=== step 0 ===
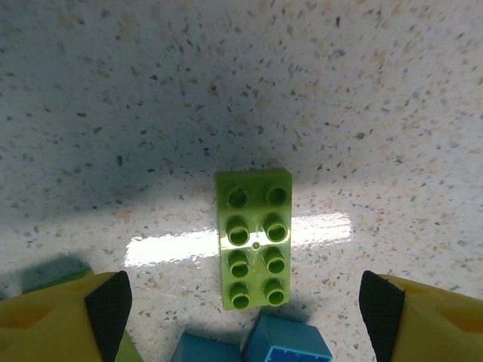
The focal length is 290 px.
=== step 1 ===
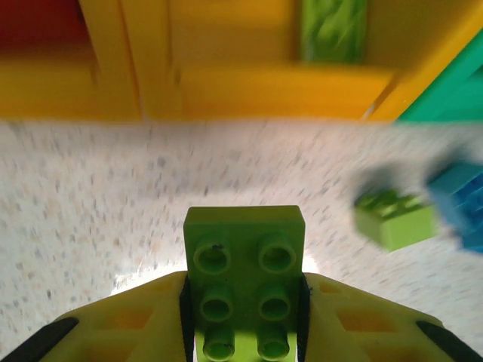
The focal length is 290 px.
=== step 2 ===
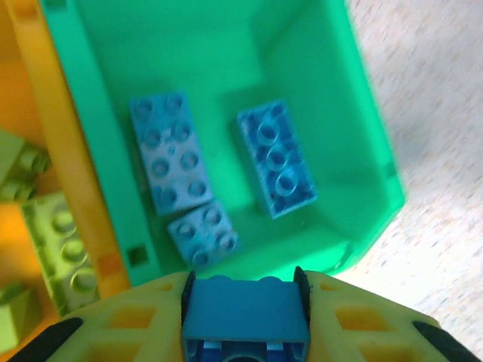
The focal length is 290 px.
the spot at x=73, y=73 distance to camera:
9.6 cm
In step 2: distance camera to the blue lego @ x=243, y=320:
7.2 cm
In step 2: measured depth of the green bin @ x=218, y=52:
19.1 cm
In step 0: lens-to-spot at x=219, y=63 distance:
11.5 cm
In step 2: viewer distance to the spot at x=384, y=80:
23.2 cm
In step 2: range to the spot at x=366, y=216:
14.7 cm
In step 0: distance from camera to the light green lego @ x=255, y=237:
12.7 cm
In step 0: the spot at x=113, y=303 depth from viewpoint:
8.4 cm
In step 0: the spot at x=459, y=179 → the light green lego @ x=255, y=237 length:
10.9 cm
